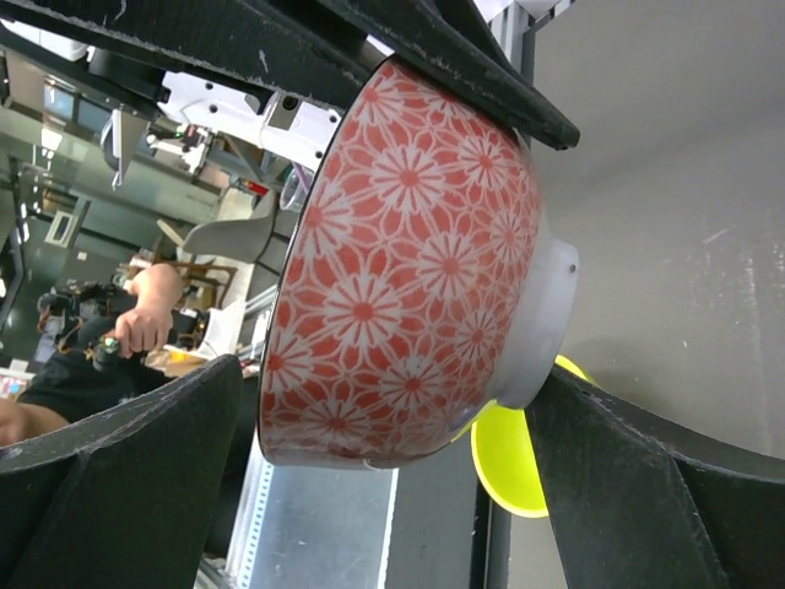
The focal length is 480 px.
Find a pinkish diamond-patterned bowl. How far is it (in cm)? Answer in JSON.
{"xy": [426, 293], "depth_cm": 8.8}
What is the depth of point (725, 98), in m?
0.348
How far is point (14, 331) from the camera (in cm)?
466.5
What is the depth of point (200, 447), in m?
0.115
